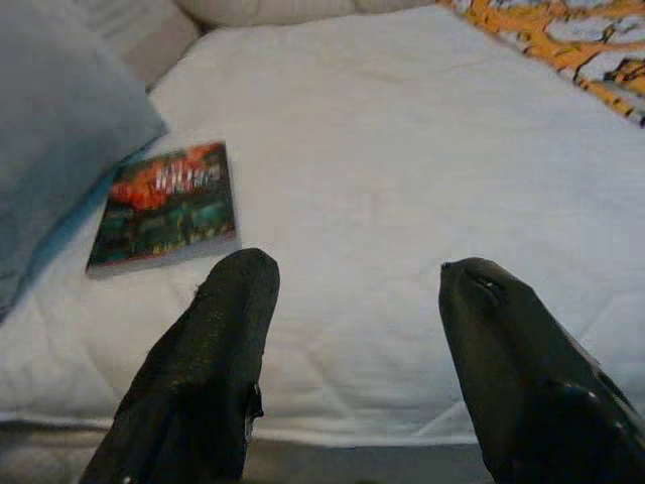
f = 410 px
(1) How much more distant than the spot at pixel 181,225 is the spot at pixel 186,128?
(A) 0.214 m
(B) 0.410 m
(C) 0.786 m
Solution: A
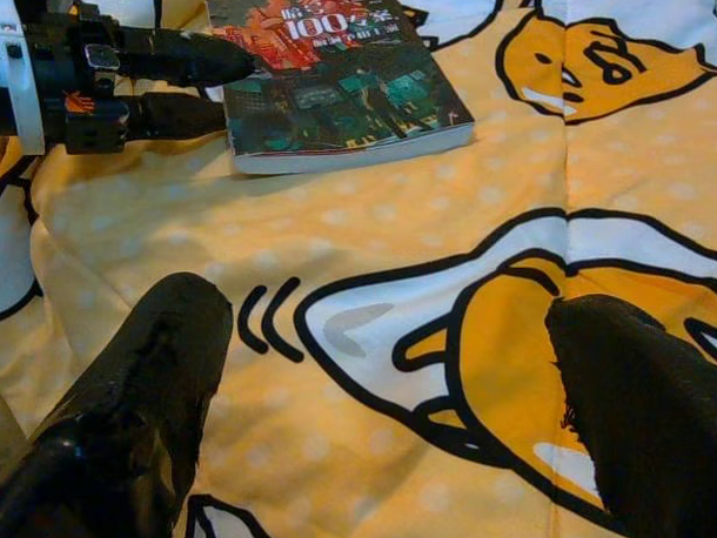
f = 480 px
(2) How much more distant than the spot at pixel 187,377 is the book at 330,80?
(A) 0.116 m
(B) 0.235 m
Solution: B
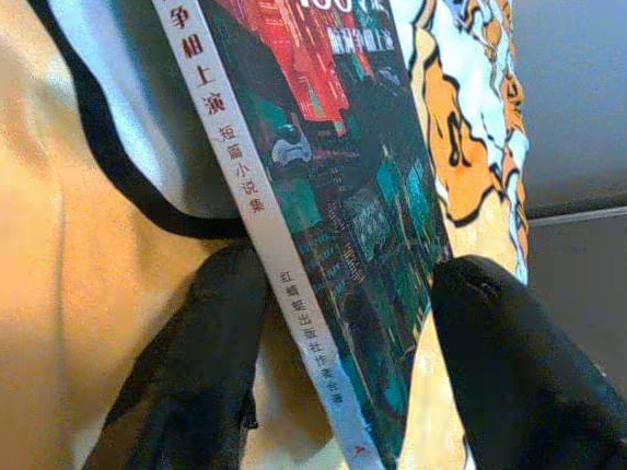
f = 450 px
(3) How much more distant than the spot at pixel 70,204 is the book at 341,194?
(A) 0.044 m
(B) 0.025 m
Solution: A
